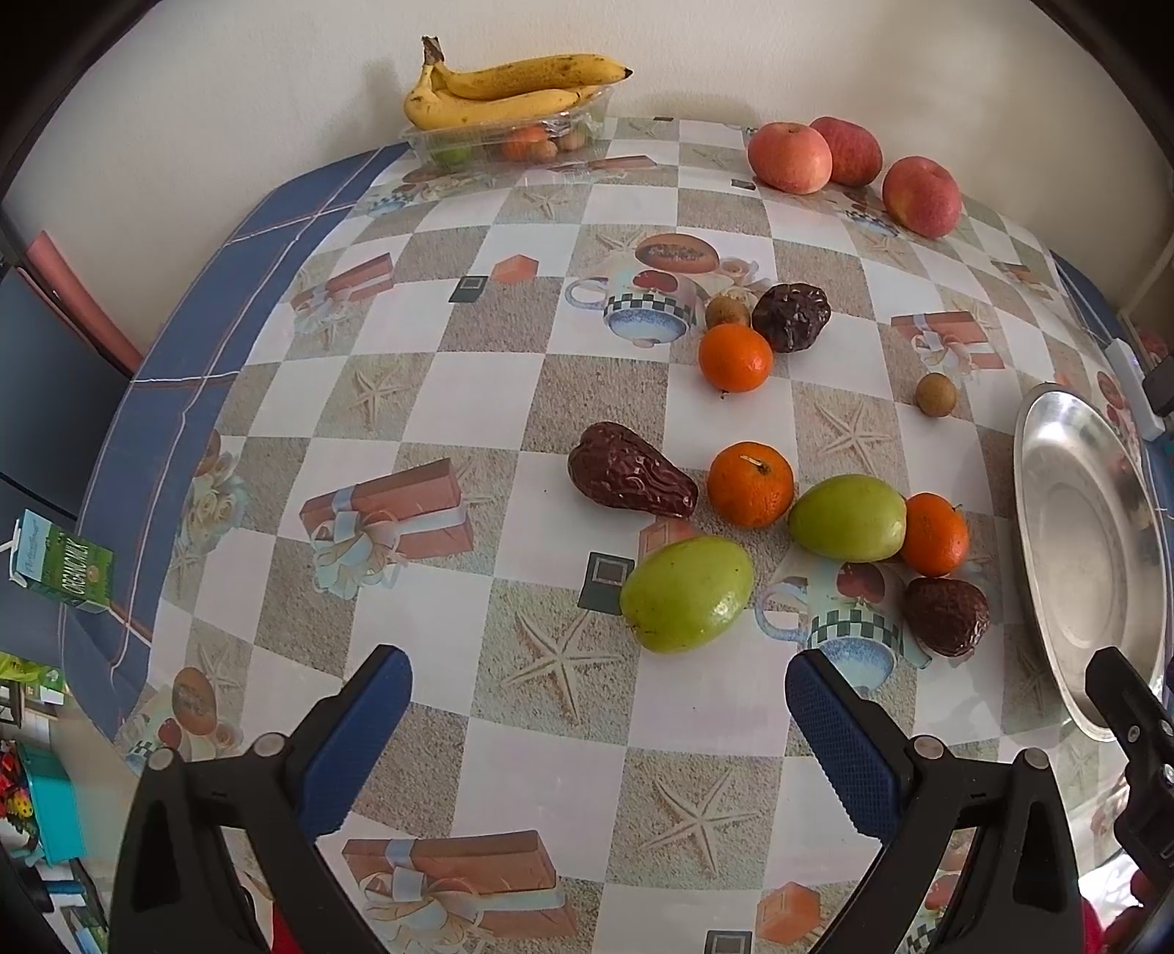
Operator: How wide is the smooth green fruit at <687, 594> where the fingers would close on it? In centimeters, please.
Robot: About 4.8 centimeters, judging by the image.
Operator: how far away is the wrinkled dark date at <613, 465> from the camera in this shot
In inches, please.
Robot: I'd say 6.7 inches.
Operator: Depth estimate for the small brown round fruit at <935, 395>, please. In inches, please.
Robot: Looks like 7.3 inches.
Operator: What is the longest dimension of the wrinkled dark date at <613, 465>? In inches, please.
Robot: Around 2.1 inches long.
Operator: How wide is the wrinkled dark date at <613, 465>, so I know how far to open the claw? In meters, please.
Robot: My estimate is 0.028 meters.
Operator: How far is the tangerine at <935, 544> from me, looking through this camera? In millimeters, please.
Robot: Looks like 148 millimeters.
